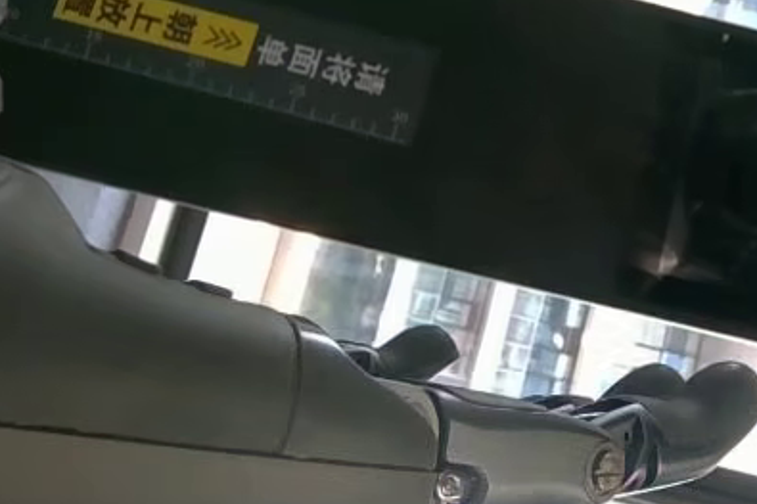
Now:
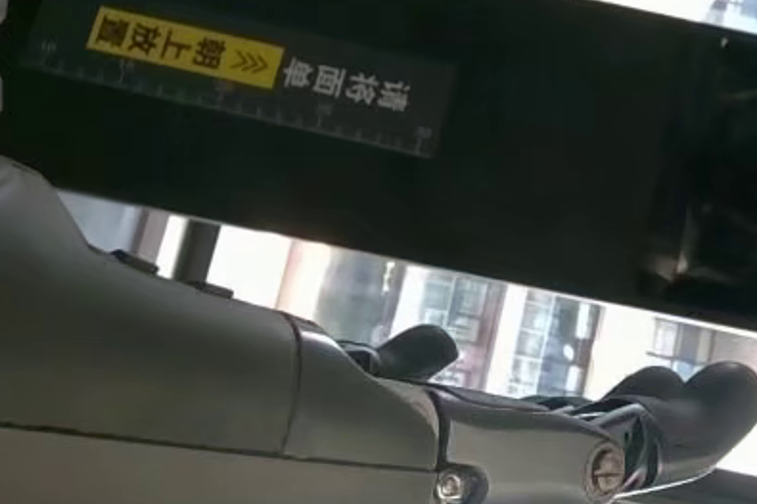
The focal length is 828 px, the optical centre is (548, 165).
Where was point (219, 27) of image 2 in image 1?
[193, 1]
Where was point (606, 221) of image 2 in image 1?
[590, 216]
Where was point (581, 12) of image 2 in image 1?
[577, 1]
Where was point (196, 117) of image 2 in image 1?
[170, 95]
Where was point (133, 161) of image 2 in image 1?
[103, 138]
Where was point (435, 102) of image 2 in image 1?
[415, 87]
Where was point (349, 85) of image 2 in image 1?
[325, 66]
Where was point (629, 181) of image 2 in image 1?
[616, 176]
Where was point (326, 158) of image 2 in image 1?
[304, 141]
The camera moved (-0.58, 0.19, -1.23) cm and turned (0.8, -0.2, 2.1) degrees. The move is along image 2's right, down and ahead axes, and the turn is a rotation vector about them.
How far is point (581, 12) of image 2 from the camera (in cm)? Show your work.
Same point in image 1: (577, 1)
Lens distortion: small
Without the rotation = (577, 1) rotated by (-0.8, 0.2, -2.1) degrees = (574, 12)
Parallax in x = 574 - 581 = -7 px, too small to triangulate
Depth by eye: about 41.8 cm
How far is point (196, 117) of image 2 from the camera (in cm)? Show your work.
Same point in image 1: (170, 95)
Lens distortion: small
Without the rotation = (170, 95) rotated by (-0.8, 0.2, -2.1) degrees = (172, 121)
Parallax in x = 172 - 196 = -24 px
Pixels from centre = 172 - 548 = -376 px
Depth = (focal length * move right - pixels from centre * move ahead) / parallax = (828 * (-0.58) - (-376) * (-1.23)) / (-24) = (-480.24 - 462.48) / (-24) = -942.72 / (-24) = 39.3 cm
